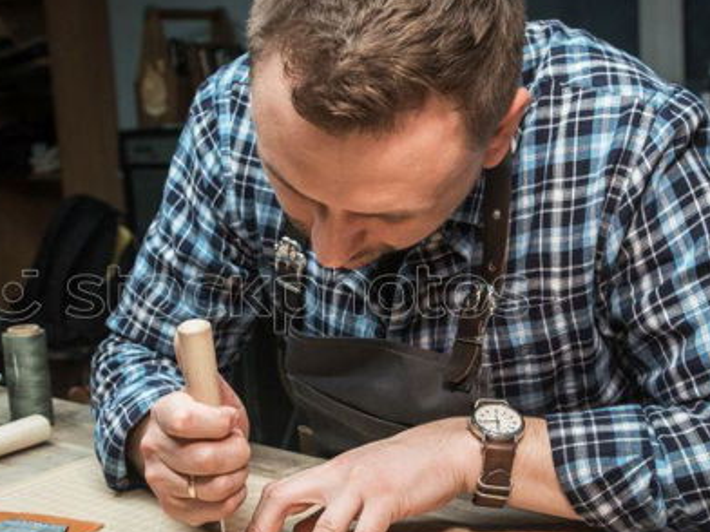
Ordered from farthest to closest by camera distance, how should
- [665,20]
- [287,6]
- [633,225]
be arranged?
1. [665,20]
2. [633,225]
3. [287,6]

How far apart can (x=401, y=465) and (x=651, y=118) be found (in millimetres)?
536

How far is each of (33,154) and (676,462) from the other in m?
4.06

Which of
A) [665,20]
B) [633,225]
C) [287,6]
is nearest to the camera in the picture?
[287,6]

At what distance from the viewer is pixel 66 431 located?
157 cm

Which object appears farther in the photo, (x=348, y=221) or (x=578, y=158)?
(x=578, y=158)

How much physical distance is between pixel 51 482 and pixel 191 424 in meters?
0.40

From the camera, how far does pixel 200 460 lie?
1034mm

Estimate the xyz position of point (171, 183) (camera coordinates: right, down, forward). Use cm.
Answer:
(-28, -13, 157)

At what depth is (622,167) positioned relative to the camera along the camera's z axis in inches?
50.5

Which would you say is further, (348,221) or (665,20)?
(665,20)

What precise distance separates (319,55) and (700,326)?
545mm

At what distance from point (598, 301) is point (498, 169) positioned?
21 cm

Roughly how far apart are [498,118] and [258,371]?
101cm

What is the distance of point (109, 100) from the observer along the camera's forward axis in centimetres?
453

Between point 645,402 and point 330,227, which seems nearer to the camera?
point 330,227

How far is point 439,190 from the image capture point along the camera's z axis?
3.45ft

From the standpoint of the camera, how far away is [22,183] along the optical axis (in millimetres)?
5115

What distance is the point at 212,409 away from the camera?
3.35 feet

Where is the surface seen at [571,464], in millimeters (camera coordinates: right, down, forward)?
(229, 212, 1120)

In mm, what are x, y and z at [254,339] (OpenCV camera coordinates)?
(-186, 136, 1901)

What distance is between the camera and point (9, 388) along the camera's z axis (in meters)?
1.57

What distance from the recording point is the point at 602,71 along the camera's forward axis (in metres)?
1.36
